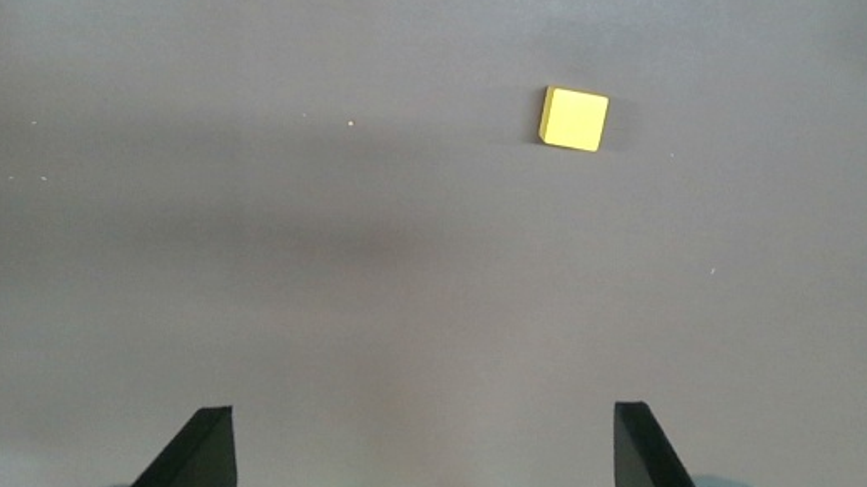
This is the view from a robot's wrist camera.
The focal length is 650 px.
<question>I'd like the distance from the camera to the yellow block.</question>
<answer>0.58 meters</answer>
<question>Is the yellow block rightward of where the gripper currently is? Write 1 for yes and 0 for no.</question>
<answer>1</answer>
<question>Based on the hand-eye camera, up or down to aim at the yellow block?</question>
<answer>up</answer>
